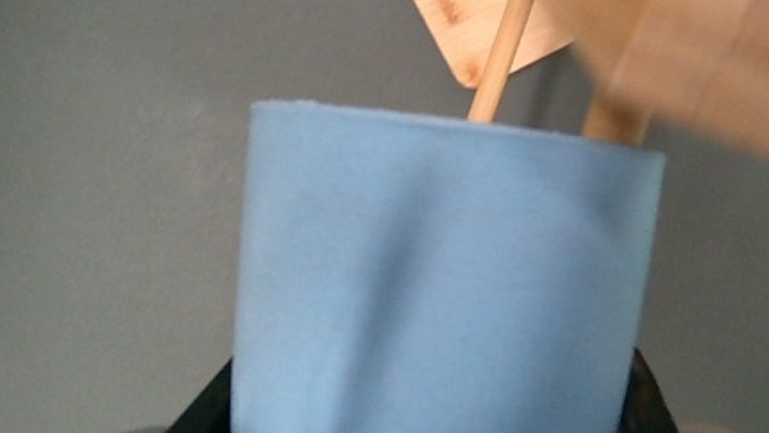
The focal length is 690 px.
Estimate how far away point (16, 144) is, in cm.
44.9
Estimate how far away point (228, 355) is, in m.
0.508
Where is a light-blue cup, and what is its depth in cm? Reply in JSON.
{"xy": [446, 271], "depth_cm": 10.3}
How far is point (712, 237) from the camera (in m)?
0.475
